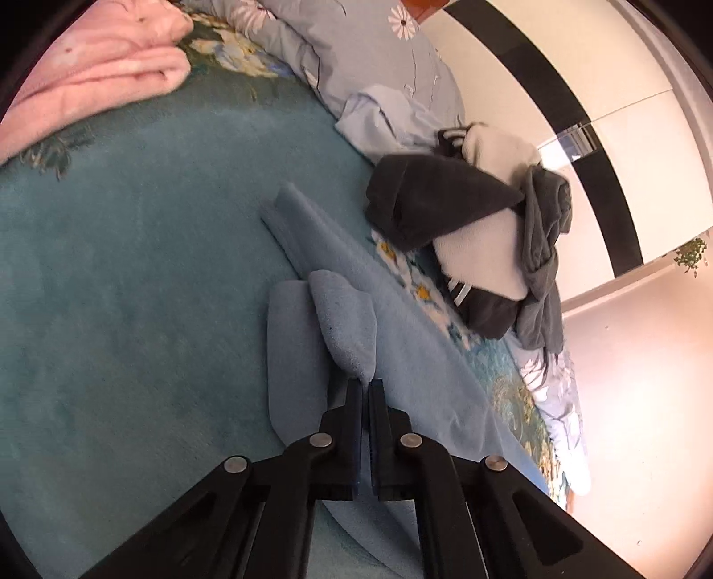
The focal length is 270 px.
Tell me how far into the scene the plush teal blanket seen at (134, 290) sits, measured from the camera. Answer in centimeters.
Estimated at 10.7 centimeters.
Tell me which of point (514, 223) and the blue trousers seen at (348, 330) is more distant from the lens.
That would be point (514, 223).
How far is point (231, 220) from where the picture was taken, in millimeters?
166 millimeters.
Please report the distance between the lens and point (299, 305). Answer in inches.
Point (299, 305) sits about 6.4 inches away.
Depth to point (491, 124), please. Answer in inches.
Maybe 44.7 inches.
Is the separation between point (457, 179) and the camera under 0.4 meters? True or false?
true
